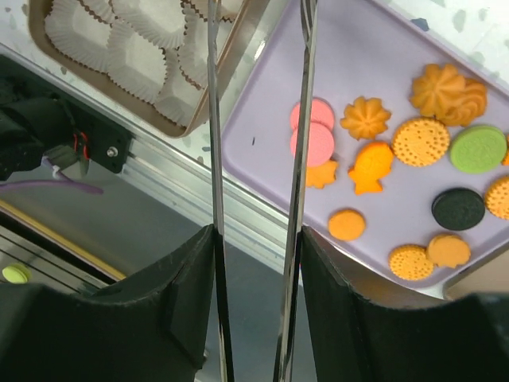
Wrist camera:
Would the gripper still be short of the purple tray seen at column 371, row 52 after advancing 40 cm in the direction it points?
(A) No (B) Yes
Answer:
A
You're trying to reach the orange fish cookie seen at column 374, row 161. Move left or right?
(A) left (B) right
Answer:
B
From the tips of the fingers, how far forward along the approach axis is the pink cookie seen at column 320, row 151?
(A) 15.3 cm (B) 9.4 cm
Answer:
A
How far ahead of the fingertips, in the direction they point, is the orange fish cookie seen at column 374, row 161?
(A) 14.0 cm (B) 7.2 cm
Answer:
A
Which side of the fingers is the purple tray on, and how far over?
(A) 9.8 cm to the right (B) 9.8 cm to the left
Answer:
A
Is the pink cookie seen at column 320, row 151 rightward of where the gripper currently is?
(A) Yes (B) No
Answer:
A
